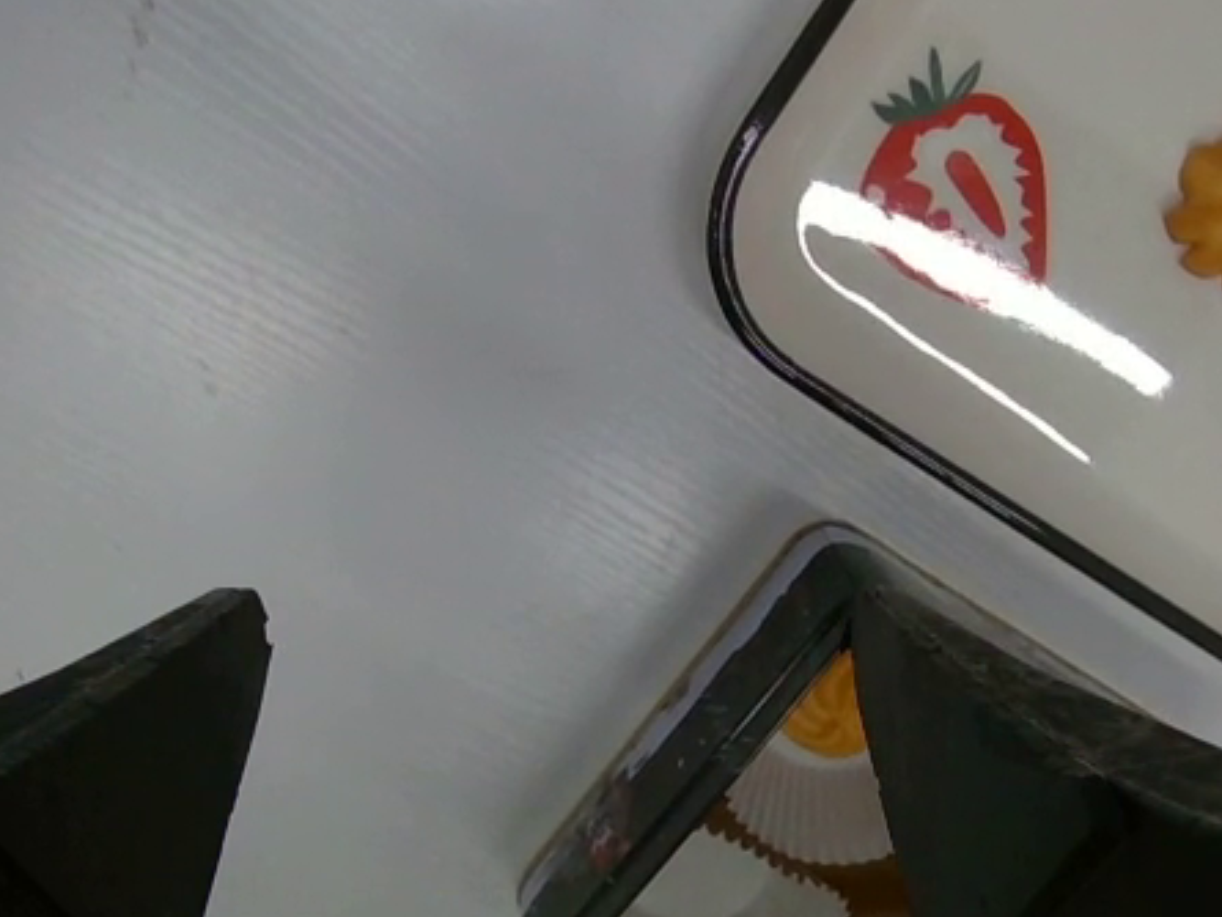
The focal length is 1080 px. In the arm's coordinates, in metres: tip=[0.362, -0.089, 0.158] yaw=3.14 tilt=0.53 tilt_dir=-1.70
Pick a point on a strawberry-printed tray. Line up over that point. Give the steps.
Strawberry-printed tray: pixel (1094, 201)
Spot straight below the gripper: (537, 362)
Error right in the picture: about 0.143 m
Error up in the picture: about 0.040 m
Picture right, in the arm's axes = (cos(yaw), sin(yaw)) = (cos(3.14), sin(3.14)) = (-1.000, 0.002)
Picture up, in the arm's axes = (-sin(yaw), cos(yaw)) = (-0.002, -1.000)
Move = error right * picture right + error up * picture up = 0.143 * (-1.000, 0.002) + 0.040 * (-0.002, -1.000) = (-0.143, -0.040) m
Goal = tip + move = (0.362, -0.089) + (-0.143, -0.040) = (0.219, -0.129) m
Length of the move = sqrt((-0.143)^2 + (-0.040)^2) = 0.148 m
Lined up already (within 0.02 m)? 0.148 >= 0.02, so no
